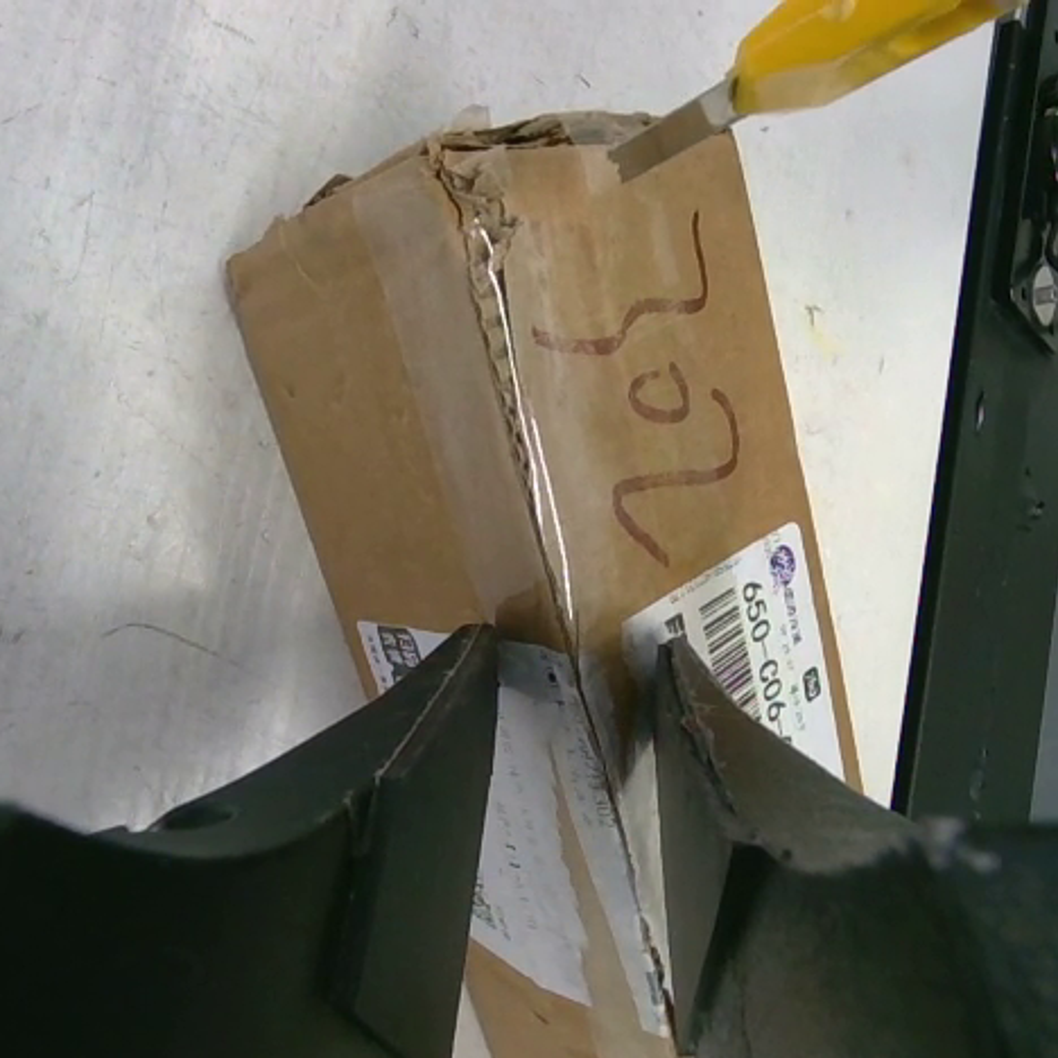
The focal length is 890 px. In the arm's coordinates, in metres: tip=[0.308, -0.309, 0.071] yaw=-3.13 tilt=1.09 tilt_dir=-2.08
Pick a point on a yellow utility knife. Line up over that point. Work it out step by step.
Yellow utility knife: pixel (814, 50)
Where the gripper would land: (571, 654)
Error right in the image ≈ -0.018 m, after correcting for the viewing angle (in raw pixels, the point is right of the landing spot)
Error up in the image ≈ 0.071 m
Image right, in the arm's axes = (cos(yaw), sin(yaw)) = (cos(-3.13), sin(-3.13)) = (-1.000, -0.012)
Image up, in the arm's axes = (-sin(yaw), cos(yaw)) = (0.012, -1.000)
Move = error right × image right + error up × image up = -0.018 × (-1.000, -0.012) + 0.071 × (0.012, -1.000) = (0.019, -0.071) m
Goal = tip + move = (0.308, -0.309) + (0.019, -0.071) = (0.327, -0.380) m
Length of the move = √(0.019² + (-0.071)²) = 0.073 m
Lined up to begin with (within 0.02 m)? 0.073 ≥ 0.02, so no
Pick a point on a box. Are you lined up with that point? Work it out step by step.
Box: pixel (512, 349)
Where the gripper would land: (571, 654)
Error right in the image ≈ -0.023 m
Error up in the image ≈ 0.045 m
Image right, in the arm's axes = (cos(yaw), sin(yaw)) = (cos(-3.13), sin(-3.13)) = (-1.000, -0.012)
Image up, in the arm's axes = (-sin(yaw), cos(yaw)) = (0.012, -1.000)
Move = error right × image right + error up × image up = -0.023 × (-1.000, -0.012) + 0.045 × (0.012, -1.000) = (0.024, -0.045) m
Goal = tip + move = (0.308, -0.309) + (0.024, -0.045) = (0.332, -0.354) m
Length of the move = √(0.024² + (-0.045)²) = 0.051 m
Lined up (within 0.02 m)? 0.051 ≥ 0.02, so no
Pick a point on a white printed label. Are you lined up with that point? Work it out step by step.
White printed label: pixel (749, 611)
Where the gripper would land: (571, 654)
Error right in the image ≈ 0.031 m
Error up in the image ≈ 0.007 m
Image right, in the arm's axes = (cos(yaw), sin(yaw)) = (cos(-3.13), sin(-3.13)) = (-1.000, -0.012)
Image up, in the arm's axes = (-sin(yaw), cos(yaw)) = (0.012, -1.000)
Move = error right × image right + error up × image up = 0.031 × (-1.000, -0.012) + 0.007 × (0.012, -1.000) = (-0.031, -0.007) m
Goal = tip + move = (0.308, -0.309) + (-0.031, -0.007) = (0.277, -0.316) m
Length of the move = √((-0.031)² + (-0.007)²) = 0.032 m
Lined up (within 0.02 m)? 0.032 ≥ 0.02, so no
